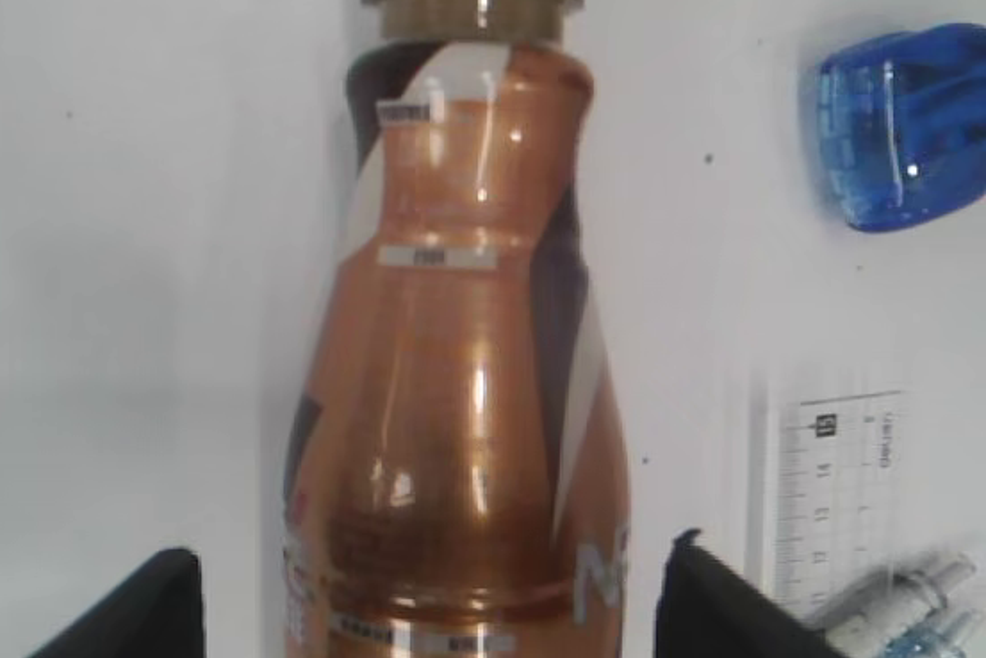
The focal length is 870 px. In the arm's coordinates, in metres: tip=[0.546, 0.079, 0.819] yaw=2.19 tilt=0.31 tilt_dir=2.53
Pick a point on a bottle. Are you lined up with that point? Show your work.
Bottle: pixel (457, 489)
Going straight down, the gripper lands at: (432, 609)
Error right in the picture ≈ 0.004 m
Error up in the picture ≈ 0.017 m
Picture right, in the arm's axes = (cos(yaw), sin(yaw)) = (cos(2.19), sin(2.19)) = (-0.580, 0.814)
Picture up, in the arm's axes = (-sin(yaw), cos(yaw)) = (-0.814, -0.580)
Move = error right × picture right + error up × picture up = 0.004 × (-0.580, 0.814) + 0.017 × (-0.814, -0.580) = (-0.016, -0.007) m
Target = tip + move = (0.546, 0.079) + (-0.016, -0.007) = (0.530, 0.072) m
Length of the move = √((-0.016)² + (-0.007)²) = 0.017 m
Lined up (within 0.02 m)? 0.017 < 0.02, so yes
